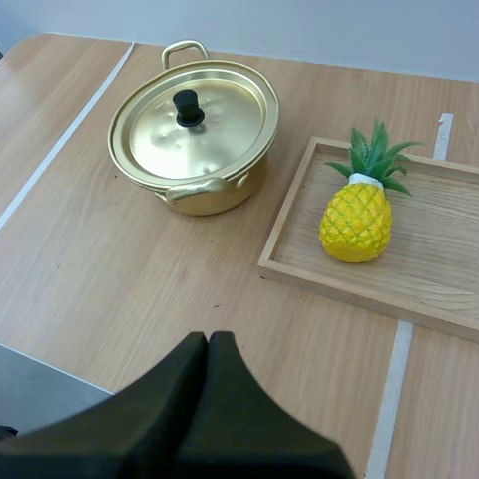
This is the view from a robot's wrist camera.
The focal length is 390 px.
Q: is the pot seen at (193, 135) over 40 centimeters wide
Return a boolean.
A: false
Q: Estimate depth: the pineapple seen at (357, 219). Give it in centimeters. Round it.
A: 30 centimeters
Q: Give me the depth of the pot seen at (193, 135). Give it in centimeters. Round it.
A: 36 centimeters
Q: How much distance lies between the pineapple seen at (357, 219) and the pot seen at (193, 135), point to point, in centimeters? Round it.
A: 17 centimeters
